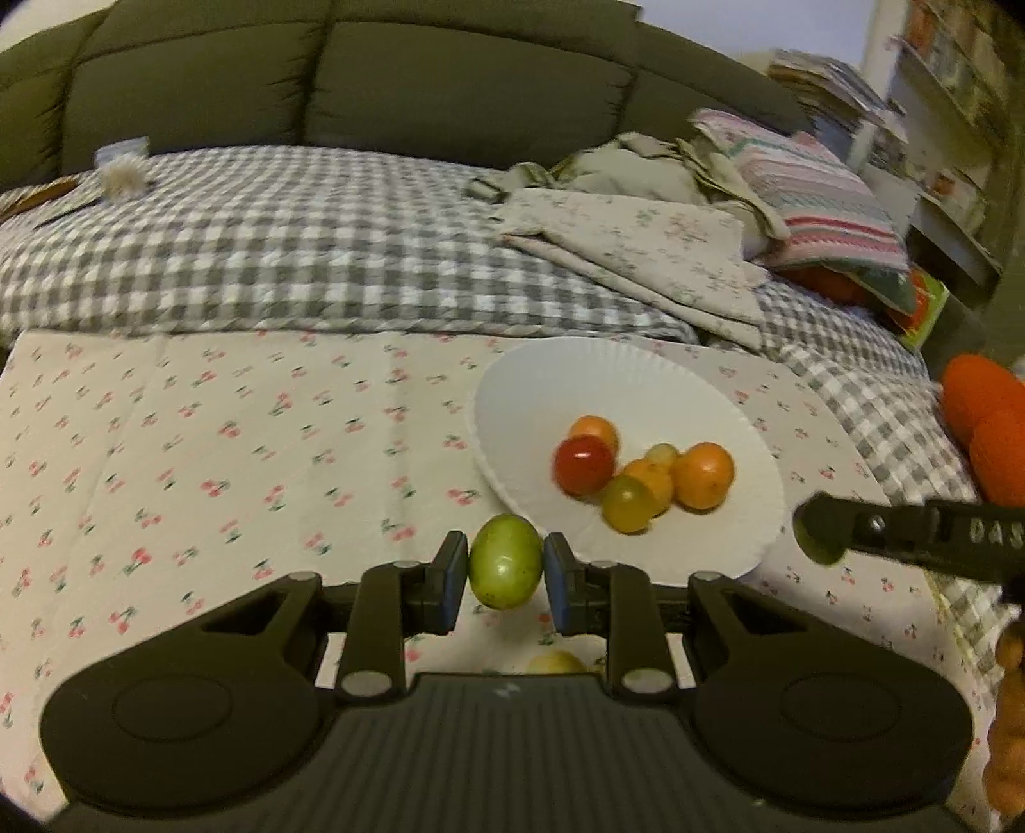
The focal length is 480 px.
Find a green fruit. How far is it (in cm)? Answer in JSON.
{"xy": [505, 571], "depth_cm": 14.4}
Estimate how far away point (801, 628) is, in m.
0.067
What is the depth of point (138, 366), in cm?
29.6
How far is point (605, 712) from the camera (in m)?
0.055
